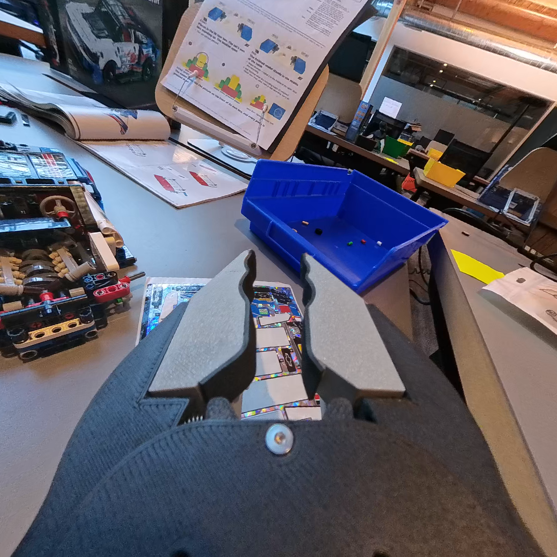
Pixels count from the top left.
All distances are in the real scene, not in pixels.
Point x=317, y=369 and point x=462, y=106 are 684.1 centimeters apart.
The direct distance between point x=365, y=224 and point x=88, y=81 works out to 87.6 centimeters.
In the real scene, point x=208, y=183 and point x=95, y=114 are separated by 21.9 centimeters, point to point.
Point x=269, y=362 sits 20.7 centimeters from the camera.
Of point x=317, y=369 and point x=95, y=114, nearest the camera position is point x=317, y=369.
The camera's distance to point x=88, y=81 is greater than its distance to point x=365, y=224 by 16.6 centimeters.
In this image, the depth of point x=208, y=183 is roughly 44.8 centimeters.
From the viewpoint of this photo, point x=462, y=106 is 468.0 centimeters away.
